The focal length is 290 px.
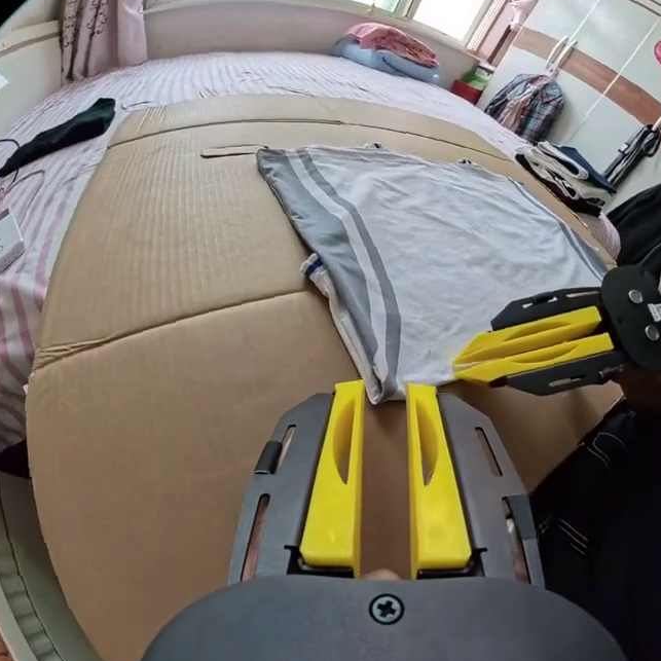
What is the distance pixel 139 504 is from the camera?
149mm

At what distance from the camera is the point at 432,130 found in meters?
0.737

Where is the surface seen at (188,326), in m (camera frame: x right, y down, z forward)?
(-0.118, -0.007, 0.229)

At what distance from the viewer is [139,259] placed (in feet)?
0.873

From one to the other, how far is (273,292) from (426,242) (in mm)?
203

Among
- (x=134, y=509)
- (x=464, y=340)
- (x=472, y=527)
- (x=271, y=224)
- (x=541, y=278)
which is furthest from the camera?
(x=541, y=278)

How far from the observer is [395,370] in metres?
0.234

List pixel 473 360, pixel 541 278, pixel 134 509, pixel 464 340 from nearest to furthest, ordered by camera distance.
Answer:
1. pixel 134 509
2. pixel 473 360
3. pixel 464 340
4. pixel 541 278

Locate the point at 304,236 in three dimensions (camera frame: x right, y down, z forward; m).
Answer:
(-0.028, -0.096, 0.294)

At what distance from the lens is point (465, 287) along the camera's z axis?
0.314 metres

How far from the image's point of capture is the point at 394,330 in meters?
0.255

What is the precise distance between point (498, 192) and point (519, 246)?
0.654 feet

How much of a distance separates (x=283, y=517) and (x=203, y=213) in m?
0.344

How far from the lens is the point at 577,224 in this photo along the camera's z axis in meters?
0.618

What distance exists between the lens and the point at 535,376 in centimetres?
16.5

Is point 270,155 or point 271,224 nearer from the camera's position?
point 271,224

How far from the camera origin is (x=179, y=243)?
286mm

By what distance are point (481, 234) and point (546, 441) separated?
1.007 feet

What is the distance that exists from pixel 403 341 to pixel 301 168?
305mm

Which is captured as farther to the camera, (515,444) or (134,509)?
(515,444)

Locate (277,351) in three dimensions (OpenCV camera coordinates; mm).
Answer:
(-42, 15, 229)

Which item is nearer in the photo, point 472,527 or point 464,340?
point 472,527

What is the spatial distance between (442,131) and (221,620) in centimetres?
106.9
